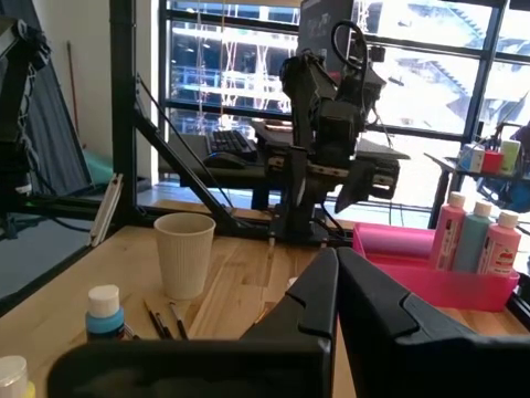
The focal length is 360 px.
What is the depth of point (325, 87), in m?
0.640
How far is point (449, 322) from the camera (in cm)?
6.3
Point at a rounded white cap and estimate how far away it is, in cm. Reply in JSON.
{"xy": [2, 376], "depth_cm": 24.1}
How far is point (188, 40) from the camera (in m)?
3.354
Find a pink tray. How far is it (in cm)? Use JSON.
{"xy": [392, 244], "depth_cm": 72.9}
